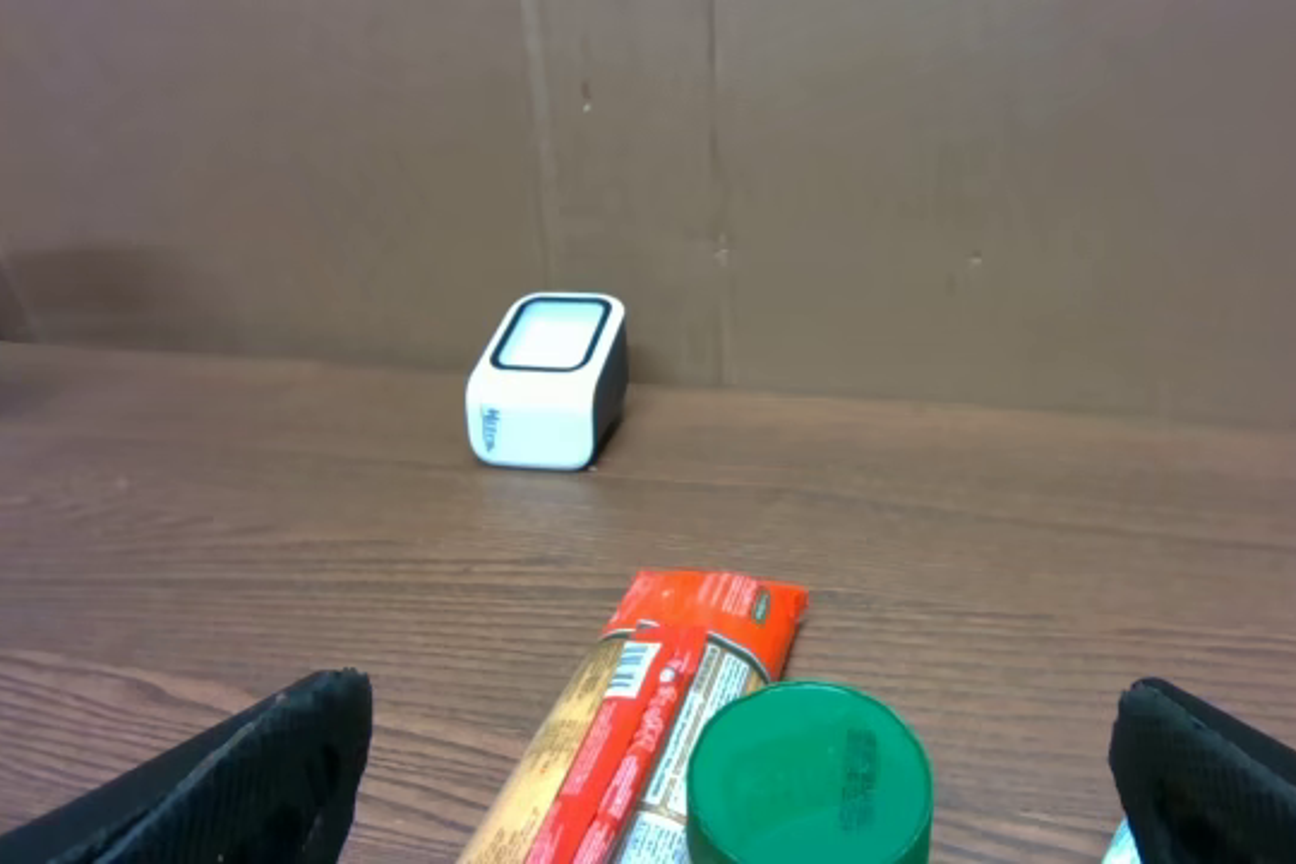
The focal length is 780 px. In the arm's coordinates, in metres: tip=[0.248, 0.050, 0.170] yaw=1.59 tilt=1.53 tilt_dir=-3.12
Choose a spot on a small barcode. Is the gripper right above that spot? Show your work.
Small barcode: pixel (634, 668)
Spot straight below the gripper: below the picture
Gap right in the picture ≈ -0.045 m
Gap up in the picture ≈ 0.154 m
Picture right, in the arm's axes = (cos(yaw), sin(yaw)) = (cos(1.59), sin(1.59)) = (-0.019, 1.000)
Picture up, in the arm's axes = (-sin(yaw), cos(yaw)) = (-1.000, -0.019)
Move = gap right × picture right + gap up × picture up = -0.045 × (-0.019, 1.000) + 0.154 × (-1.000, -0.019) = (-0.153, -0.048) m
Target = tip + move = (0.248, 0.050) + (-0.153, -0.048) = (0.095, 0.002) m
Distance to move = √((-0.153)² + (-0.048)²) = 0.160 m
Lined up (within 0.02 m)? 0.160 ≥ 0.02, so no
